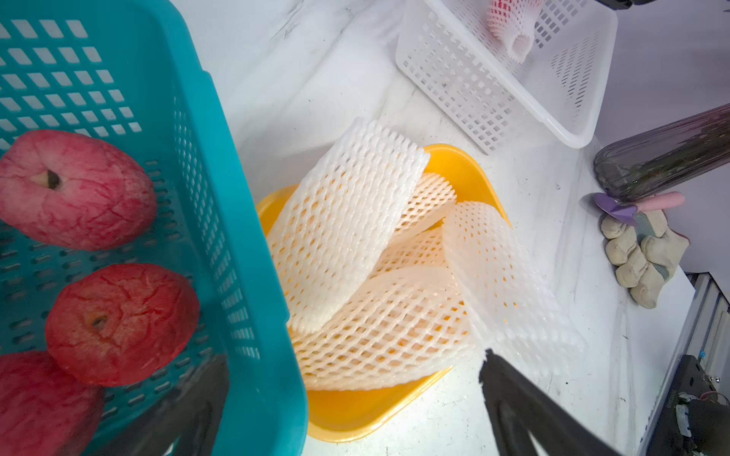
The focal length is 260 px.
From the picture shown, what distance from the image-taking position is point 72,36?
147 mm

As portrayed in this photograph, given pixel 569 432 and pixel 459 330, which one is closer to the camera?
pixel 569 432

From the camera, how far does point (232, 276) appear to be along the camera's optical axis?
0.144 m

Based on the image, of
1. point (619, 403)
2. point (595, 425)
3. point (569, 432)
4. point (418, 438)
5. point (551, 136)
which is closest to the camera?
point (569, 432)

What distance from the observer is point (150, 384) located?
0.595 feet

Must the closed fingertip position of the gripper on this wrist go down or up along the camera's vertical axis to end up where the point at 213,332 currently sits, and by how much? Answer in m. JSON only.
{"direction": "down", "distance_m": 0.028}

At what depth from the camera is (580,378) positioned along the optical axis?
323 millimetres

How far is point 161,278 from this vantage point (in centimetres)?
15.7

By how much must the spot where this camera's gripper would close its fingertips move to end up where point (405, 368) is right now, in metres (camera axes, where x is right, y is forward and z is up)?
(0.031, 0.077, -0.040)

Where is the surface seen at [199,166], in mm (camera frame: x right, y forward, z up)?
(-94, 151, 32)

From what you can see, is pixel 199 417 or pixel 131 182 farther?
pixel 131 182

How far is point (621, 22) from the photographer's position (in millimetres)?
459

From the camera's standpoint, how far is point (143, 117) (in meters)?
0.199

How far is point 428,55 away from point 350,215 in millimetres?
242

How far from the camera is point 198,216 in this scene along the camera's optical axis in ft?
0.625

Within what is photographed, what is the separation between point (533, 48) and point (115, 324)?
677 millimetres

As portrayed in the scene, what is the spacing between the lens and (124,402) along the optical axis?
0.572 feet

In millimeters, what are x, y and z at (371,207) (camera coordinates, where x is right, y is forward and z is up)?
(8, 163, 10)

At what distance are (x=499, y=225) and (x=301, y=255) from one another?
161mm

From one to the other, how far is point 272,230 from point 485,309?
0.468 feet

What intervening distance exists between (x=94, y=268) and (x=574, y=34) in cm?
69.4

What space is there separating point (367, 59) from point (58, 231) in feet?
1.100

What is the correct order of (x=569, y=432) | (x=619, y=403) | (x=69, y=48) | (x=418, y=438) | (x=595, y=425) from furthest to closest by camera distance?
1. (x=619, y=403)
2. (x=595, y=425)
3. (x=418, y=438)
4. (x=69, y=48)
5. (x=569, y=432)

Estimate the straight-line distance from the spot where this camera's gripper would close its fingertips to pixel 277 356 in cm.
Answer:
4.8

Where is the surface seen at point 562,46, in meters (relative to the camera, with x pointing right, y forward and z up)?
(0.354, 0.445, 0.291)

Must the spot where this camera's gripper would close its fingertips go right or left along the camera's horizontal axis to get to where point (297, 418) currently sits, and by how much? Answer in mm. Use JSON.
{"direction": "left", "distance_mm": 29}
